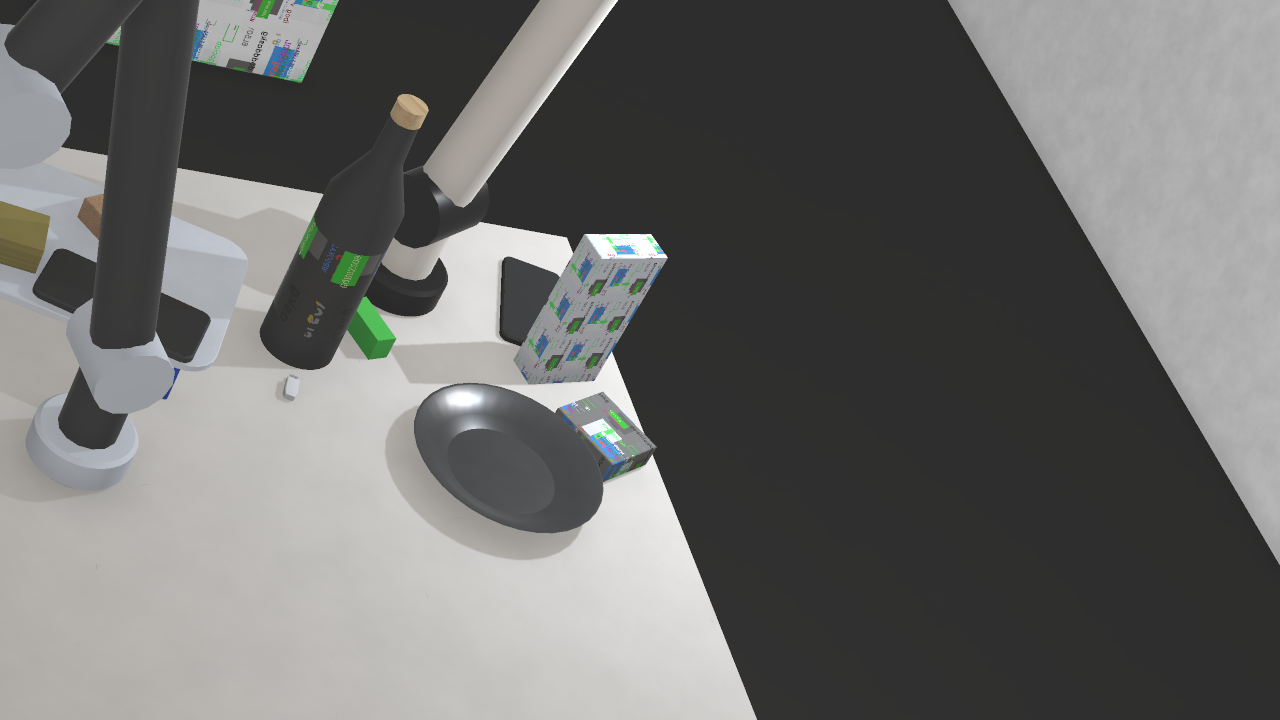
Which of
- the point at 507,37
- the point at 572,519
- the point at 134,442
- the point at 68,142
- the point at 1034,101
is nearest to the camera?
the point at 134,442

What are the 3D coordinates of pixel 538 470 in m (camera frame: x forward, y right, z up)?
(2.271, -0.100, -0.108)

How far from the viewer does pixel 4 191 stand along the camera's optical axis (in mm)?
2129

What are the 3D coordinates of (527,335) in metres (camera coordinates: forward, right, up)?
(2.369, -0.115, 0.025)

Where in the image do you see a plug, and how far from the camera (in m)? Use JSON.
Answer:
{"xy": [291, 387], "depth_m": 2.190}

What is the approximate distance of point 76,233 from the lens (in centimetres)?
213.1

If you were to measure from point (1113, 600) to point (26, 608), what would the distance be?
2.690m

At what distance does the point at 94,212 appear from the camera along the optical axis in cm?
213.0

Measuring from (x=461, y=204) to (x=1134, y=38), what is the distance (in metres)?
3.177

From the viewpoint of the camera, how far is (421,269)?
234.8 centimetres

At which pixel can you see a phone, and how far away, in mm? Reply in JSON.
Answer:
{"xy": [522, 297], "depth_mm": 2466}

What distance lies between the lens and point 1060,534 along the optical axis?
425.5cm

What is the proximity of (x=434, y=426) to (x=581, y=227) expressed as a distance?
2.085 metres

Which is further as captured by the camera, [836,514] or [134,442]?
[836,514]

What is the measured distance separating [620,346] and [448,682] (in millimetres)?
2087

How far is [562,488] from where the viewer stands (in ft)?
7.422

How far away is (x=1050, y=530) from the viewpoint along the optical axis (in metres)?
4.250

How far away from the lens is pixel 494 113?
87.30 inches

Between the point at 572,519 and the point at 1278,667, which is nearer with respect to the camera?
the point at 572,519
